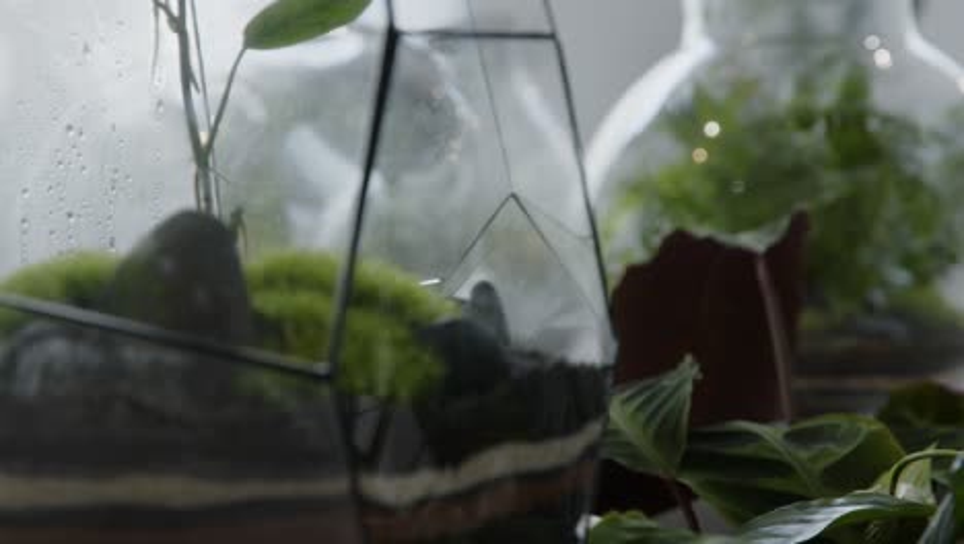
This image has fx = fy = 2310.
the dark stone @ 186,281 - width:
3.9 cm
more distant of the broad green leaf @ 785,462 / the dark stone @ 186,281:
The broad green leaf
